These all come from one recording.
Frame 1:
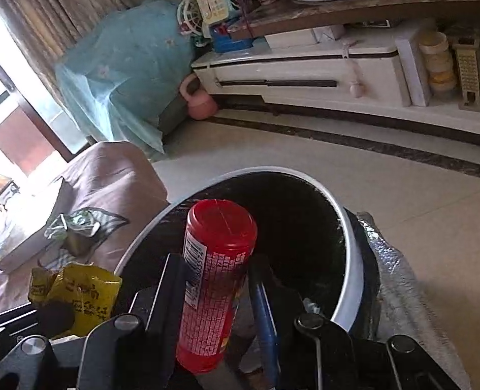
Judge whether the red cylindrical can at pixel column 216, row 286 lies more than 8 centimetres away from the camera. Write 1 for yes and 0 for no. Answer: 1
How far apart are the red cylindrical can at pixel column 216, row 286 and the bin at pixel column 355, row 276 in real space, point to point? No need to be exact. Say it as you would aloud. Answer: Eight centimetres.
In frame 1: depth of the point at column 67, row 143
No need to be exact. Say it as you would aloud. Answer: Two hundred thirty-nine centimetres.
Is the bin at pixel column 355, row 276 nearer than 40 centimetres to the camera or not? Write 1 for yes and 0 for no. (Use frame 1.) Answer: 1
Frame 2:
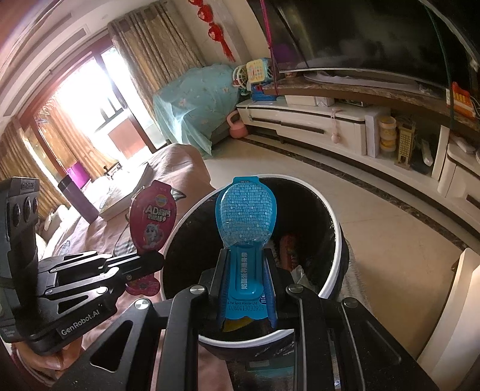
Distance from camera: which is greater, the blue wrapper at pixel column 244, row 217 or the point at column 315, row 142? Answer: The point at column 315, row 142.
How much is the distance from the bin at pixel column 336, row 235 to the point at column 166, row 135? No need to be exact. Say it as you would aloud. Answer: Two hundred thirty-four centimetres.
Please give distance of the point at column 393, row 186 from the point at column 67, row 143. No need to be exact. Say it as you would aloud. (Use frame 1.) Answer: Two hundred fifty-three centimetres.
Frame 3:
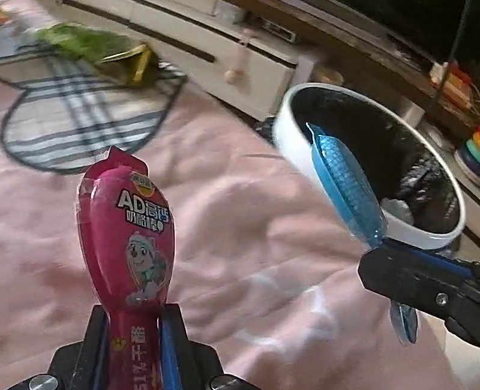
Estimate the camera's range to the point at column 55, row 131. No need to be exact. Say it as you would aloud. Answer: Twenty-two centimetres.
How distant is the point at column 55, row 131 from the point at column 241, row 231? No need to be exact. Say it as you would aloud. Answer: Fourteen centimetres.
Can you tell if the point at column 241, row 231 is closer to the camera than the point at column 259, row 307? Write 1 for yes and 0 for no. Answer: 0
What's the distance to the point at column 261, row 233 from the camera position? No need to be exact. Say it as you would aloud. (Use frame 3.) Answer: Twenty-two centimetres.
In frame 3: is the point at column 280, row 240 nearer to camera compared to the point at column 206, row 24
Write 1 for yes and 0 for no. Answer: 1
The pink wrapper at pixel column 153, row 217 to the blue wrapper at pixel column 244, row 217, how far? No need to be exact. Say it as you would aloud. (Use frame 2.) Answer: Eight centimetres.
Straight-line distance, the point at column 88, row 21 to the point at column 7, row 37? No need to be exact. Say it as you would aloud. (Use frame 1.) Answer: Seventy-one centimetres.
